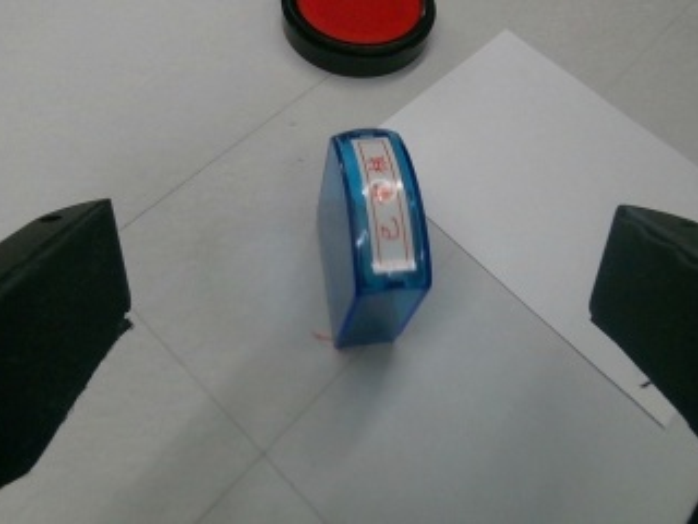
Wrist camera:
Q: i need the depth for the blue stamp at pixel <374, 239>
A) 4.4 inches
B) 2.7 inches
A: A
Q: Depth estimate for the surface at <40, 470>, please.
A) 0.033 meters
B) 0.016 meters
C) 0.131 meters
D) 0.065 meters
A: C
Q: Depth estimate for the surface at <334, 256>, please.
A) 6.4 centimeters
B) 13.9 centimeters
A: B
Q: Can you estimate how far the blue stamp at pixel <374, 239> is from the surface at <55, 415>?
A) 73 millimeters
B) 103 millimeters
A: A
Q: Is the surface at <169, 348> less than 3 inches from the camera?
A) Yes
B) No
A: B
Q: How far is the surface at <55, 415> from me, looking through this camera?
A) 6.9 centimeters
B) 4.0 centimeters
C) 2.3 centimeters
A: A
